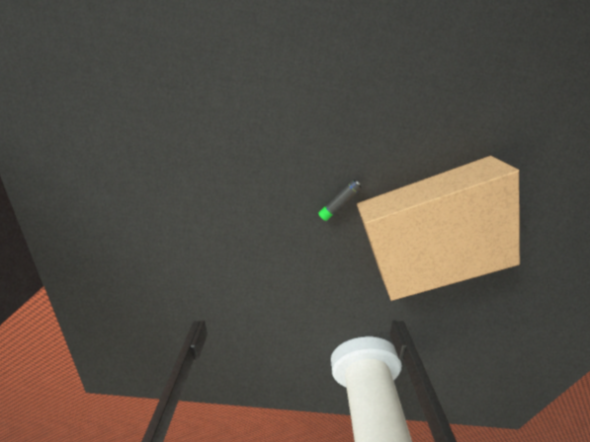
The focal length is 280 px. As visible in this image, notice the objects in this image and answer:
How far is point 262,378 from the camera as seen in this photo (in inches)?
15.82

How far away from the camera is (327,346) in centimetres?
36.5

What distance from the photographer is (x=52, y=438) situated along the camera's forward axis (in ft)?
6.282

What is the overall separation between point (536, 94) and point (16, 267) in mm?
784

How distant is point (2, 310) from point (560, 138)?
2.702 feet

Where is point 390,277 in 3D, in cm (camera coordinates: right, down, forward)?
(8.9, 5.3, 25.7)

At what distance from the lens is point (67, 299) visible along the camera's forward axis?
0.321 meters

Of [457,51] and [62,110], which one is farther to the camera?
[62,110]

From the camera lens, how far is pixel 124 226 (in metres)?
0.271

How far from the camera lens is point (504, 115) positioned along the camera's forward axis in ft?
0.718

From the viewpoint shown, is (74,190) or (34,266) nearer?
(74,190)

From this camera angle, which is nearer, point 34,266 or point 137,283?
point 137,283

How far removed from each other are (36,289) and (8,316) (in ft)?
0.213

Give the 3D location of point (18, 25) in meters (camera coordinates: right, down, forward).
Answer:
(-0.187, -0.133, 0.190)

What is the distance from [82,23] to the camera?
0.622ft

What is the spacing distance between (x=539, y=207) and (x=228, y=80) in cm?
29.8

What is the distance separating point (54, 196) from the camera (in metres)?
0.255
